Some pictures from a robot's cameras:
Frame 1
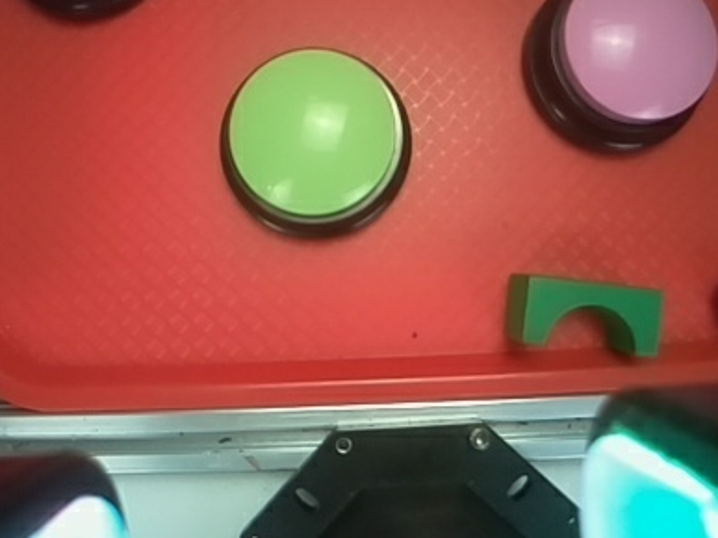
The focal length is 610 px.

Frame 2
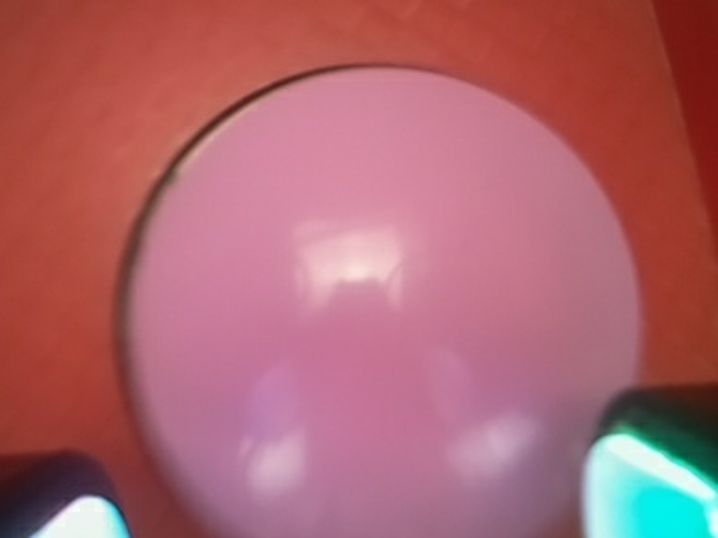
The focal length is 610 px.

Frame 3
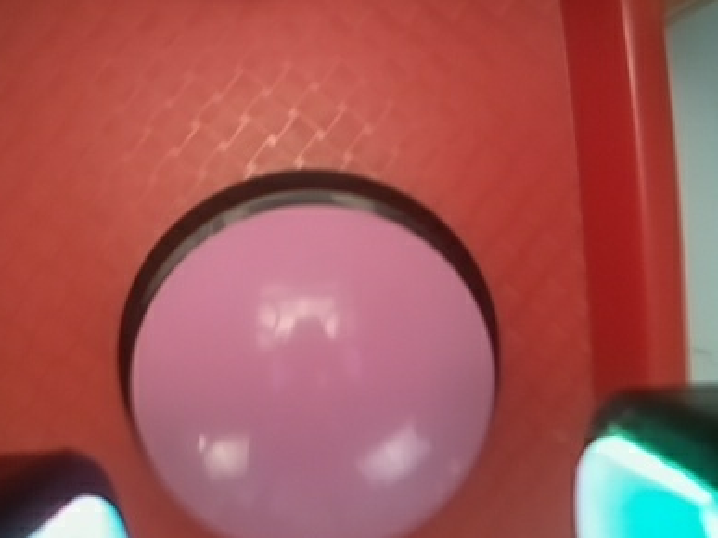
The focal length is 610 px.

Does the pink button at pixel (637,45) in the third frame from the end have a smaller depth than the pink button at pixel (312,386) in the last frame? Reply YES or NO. NO
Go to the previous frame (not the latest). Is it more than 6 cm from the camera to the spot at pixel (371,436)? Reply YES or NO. YES
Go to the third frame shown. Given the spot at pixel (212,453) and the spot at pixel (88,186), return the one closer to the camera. the spot at pixel (212,453)
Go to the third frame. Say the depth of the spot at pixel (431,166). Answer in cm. 15.8 cm
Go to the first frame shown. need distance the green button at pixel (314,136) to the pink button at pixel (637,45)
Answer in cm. 14.8 cm
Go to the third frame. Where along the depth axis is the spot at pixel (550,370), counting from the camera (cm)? 16.5 cm
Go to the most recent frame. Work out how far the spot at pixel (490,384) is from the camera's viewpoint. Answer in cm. 12.6 cm
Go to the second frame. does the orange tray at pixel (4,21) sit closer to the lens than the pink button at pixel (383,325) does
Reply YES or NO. NO
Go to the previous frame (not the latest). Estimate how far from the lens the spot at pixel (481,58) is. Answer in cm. 12.6 cm
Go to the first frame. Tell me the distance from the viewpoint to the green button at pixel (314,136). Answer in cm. 26.1 cm
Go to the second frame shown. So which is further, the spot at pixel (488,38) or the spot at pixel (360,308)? the spot at pixel (488,38)
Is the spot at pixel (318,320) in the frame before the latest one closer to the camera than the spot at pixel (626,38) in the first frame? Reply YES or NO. YES
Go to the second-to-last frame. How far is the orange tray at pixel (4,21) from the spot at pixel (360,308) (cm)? 10.0 cm
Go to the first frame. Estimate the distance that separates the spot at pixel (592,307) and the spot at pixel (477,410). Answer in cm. 7.2 cm
